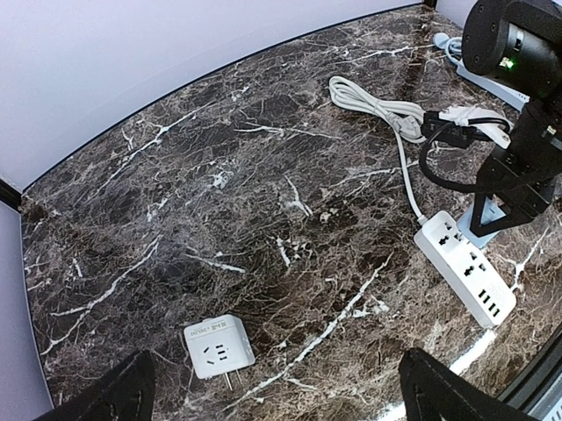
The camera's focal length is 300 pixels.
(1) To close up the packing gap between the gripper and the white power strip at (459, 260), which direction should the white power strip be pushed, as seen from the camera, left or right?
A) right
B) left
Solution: B)
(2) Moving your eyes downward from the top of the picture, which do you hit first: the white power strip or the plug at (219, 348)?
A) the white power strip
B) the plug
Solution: A)
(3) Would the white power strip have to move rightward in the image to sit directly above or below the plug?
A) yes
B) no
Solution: B)
